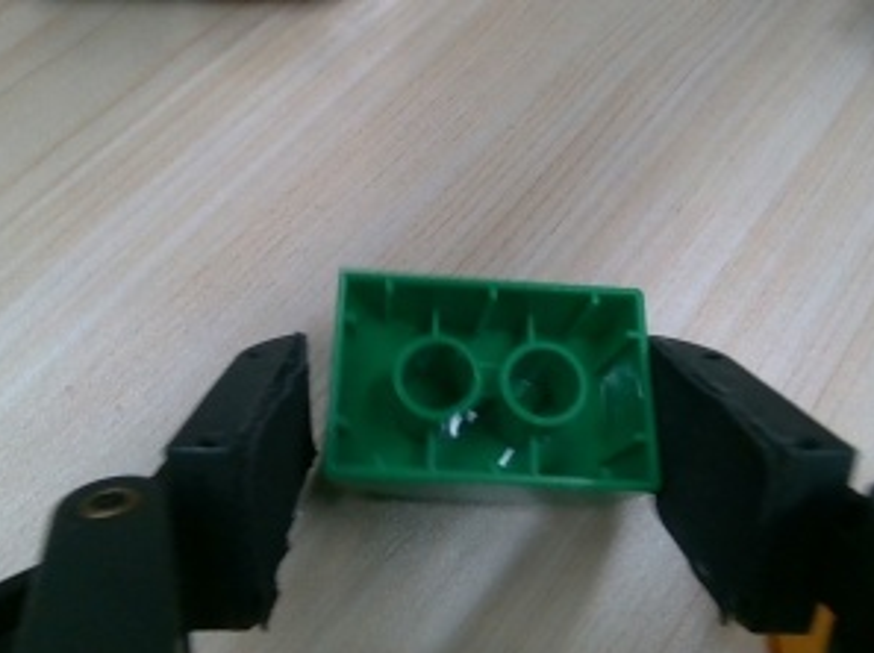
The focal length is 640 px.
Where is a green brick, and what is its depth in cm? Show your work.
Location: (492, 377)
Edges: (490, 487), (503, 284)
Span in the image = √((503 − 490)² + (487 − 284)²) = 203 px
Physical span ≈ 2.9 cm
Distance from the camera = focal length × physical span / span in the image = 640 × 2.9 / 203 = 9.1 cm
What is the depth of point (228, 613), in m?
0.07
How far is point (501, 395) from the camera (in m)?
0.09
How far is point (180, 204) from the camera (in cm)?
13.0
